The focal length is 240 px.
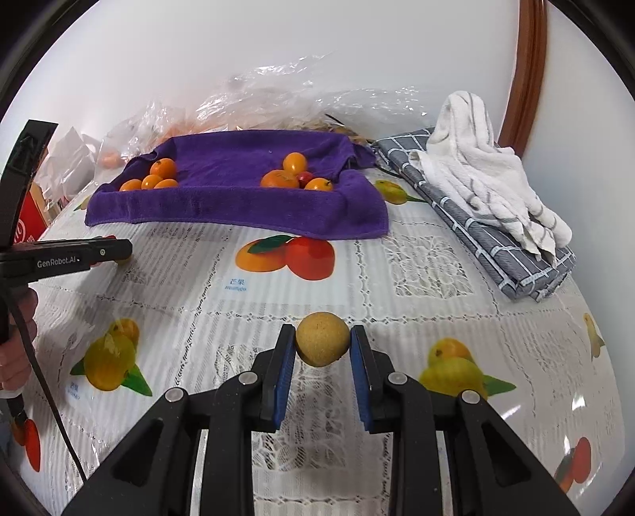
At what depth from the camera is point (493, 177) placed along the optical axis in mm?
218

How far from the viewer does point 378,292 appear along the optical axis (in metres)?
0.183

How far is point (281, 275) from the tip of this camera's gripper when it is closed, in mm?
75

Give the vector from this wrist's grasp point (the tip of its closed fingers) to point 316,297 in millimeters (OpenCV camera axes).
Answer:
(-5, -17, 47)

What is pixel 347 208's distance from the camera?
21.1 cm

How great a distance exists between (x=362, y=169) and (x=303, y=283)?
0.765 feet

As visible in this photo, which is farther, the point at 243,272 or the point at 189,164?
the point at 189,164

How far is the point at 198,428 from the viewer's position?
6.3 centimetres

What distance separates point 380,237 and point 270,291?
4.58 inches

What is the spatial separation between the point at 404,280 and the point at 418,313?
0.032 metres

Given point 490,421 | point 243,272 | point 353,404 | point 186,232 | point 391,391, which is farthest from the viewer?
point 186,232

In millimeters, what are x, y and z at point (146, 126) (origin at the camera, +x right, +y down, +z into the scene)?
(-352, -287, 327)

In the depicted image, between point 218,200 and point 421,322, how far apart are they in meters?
0.208

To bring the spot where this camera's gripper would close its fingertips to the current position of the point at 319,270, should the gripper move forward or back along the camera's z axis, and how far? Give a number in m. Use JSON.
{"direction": "forward", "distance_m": 0.065}

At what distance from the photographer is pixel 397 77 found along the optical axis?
1.193ft

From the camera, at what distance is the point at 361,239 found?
0.735ft

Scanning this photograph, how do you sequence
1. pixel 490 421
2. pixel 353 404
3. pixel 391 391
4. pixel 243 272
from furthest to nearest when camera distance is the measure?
pixel 243 272 > pixel 353 404 > pixel 391 391 > pixel 490 421

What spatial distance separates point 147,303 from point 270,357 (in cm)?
13.7

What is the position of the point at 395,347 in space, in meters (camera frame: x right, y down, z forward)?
(0.048, 0.051, 0.152)

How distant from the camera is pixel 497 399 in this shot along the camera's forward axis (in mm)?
120

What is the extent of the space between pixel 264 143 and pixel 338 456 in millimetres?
407

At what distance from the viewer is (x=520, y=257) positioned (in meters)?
0.188

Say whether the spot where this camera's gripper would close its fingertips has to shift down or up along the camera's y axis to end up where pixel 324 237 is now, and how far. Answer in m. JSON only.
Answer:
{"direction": "up", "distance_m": 0.065}

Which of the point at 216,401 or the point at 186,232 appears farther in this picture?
the point at 186,232

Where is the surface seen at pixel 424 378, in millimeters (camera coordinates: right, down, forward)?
(65, 70, 136)

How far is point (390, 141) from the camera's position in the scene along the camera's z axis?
0.339 meters

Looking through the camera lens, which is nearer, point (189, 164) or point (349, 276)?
point (349, 276)
